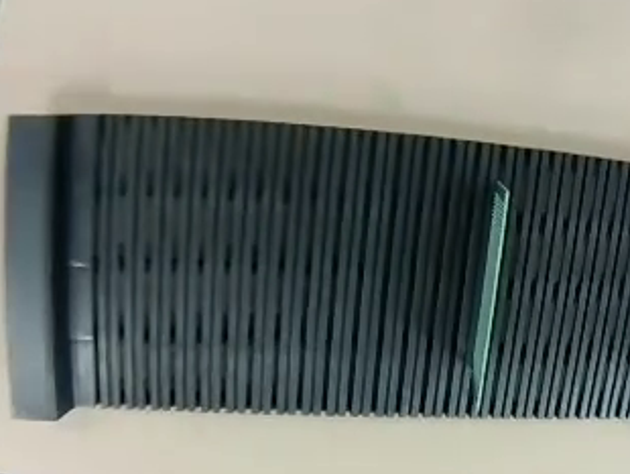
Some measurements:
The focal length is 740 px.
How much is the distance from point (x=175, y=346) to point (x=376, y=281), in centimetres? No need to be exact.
13
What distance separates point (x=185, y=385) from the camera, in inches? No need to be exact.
17
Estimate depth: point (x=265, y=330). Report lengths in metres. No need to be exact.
0.44
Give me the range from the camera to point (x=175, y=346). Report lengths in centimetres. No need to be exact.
44
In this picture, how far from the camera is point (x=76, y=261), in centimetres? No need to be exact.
42
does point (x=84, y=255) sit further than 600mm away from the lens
No.
